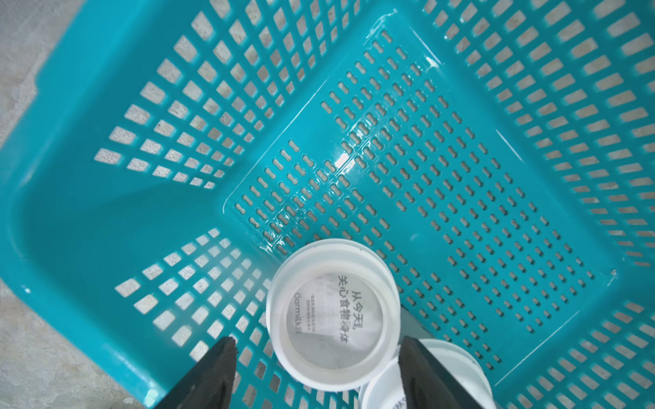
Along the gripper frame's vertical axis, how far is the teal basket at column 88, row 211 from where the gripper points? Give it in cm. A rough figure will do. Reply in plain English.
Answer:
The up/down move of the end effector in its own frame that lines it up with the teal basket at column 88, row 211 is 4 centimetres up.
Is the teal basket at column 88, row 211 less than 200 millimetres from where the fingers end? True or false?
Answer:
true
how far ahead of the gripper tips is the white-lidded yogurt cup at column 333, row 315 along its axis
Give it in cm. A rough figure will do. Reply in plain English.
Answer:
Along the tool axis, the white-lidded yogurt cup at column 333, row 315 sits beyond the tool tip by 2 centimetres.
